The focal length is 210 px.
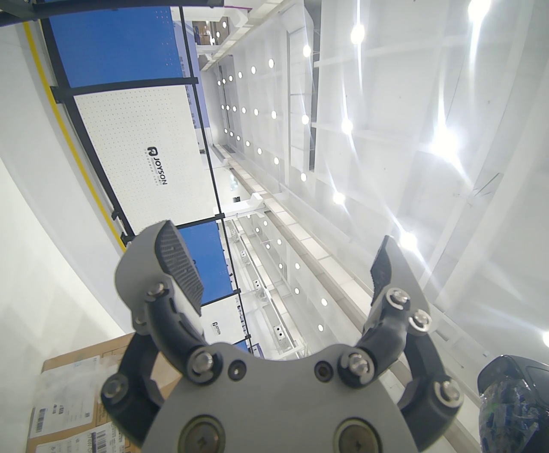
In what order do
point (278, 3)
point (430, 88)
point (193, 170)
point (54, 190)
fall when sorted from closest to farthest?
point (54, 190)
point (193, 170)
point (430, 88)
point (278, 3)

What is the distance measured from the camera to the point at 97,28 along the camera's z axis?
57.31 inches

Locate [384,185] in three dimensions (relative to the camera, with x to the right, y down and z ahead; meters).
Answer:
(2.216, -0.866, 4.316)

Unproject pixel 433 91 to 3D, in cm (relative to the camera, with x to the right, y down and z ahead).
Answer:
(238.3, -210.4, 300.7)

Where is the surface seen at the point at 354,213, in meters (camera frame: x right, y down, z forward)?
(1.883, -0.320, 5.194)

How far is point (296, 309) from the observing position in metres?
6.734

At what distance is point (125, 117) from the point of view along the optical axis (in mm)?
1798

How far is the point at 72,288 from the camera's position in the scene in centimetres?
43.7

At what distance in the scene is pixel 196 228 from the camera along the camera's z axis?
2.533m

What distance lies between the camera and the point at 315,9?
400.3 centimetres

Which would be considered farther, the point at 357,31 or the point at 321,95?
the point at 321,95

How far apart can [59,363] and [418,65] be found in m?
4.647

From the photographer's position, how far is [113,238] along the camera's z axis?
2.003 m

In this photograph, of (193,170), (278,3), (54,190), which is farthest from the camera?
(278,3)

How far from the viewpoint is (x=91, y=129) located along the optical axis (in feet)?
5.652

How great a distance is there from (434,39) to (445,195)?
2.385m

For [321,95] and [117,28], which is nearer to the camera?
[117,28]

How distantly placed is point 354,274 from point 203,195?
14.476ft

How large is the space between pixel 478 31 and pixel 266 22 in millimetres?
5046

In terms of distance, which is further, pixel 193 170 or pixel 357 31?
pixel 357 31

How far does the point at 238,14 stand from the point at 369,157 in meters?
4.942

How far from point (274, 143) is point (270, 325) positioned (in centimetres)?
604.9

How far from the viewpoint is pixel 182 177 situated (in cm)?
218.5
